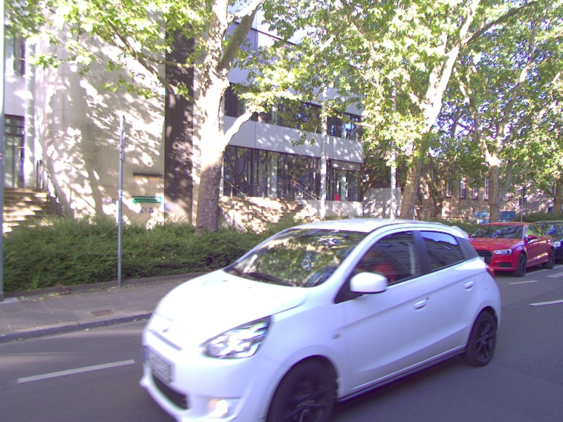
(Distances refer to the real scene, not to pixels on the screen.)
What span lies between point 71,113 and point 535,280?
15.6 metres

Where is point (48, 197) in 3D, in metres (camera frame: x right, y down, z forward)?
(-8.30, -0.46, 14.27)

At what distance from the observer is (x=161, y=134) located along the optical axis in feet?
55.5

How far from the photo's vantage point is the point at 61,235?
7.58 m

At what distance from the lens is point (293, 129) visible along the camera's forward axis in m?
28.4

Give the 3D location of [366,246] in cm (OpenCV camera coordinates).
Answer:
(70, 28, 337)

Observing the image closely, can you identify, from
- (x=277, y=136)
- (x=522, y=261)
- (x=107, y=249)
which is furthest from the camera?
(x=277, y=136)

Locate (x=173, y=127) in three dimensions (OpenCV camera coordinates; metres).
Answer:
(-4.63, -3.46, 17.33)

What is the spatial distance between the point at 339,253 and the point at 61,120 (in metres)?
13.9

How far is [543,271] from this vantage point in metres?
11.5

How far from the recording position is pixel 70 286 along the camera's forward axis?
288 inches

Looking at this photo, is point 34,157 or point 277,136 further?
point 277,136

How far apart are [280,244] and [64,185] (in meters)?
13.4

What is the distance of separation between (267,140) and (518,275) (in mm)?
18686

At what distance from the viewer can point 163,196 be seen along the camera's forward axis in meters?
17.0

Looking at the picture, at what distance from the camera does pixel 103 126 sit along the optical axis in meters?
15.4

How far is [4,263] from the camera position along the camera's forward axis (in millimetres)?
7083

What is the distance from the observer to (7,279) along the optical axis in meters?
6.79

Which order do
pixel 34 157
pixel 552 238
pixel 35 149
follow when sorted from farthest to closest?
1. pixel 35 149
2. pixel 34 157
3. pixel 552 238

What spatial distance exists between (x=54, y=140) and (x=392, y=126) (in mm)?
12263

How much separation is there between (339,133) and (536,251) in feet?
71.4

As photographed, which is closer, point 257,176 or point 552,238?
point 552,238

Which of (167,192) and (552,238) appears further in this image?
(167,192)
